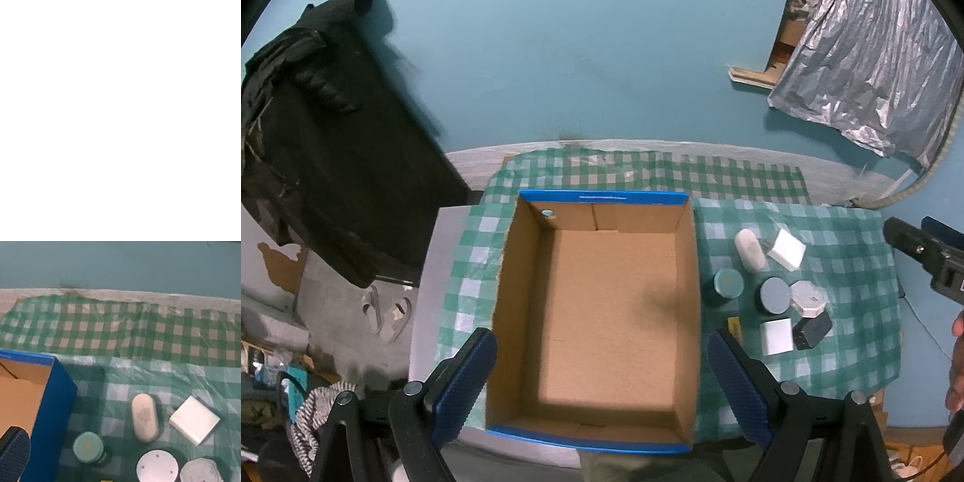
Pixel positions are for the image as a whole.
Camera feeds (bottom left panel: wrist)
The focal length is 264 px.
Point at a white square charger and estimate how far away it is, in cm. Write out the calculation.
Location: (195, 420)
Edge pixels: (182, 434), (206, 406)
Size in the image = sqrt((206 - 182)**2 + (434 - 406)**2) = 37 px
True size ~ 5.4 cm
Depth = focal length * true size / size in the image = 264 * 5.4 / 37 = 38.5 cm
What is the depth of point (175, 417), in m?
0.38
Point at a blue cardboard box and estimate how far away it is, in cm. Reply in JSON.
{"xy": [57, 421], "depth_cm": 37.5}
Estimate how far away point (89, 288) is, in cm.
96.0
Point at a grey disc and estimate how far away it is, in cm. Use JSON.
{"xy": [156, 469], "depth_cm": 34.2}
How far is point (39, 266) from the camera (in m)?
0.89
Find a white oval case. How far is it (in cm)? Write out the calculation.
Location: (146, 417)
Edge pixels: (132, 420), (157, 416)
Size in the image = sqrt((157 - 132)**2 + (420 - 416)**2) = 25 px
True size ~ 3.8 cm
Depth = focal length * true size / size in the image = 264 * 3.8 / 25 = 40.1 cm
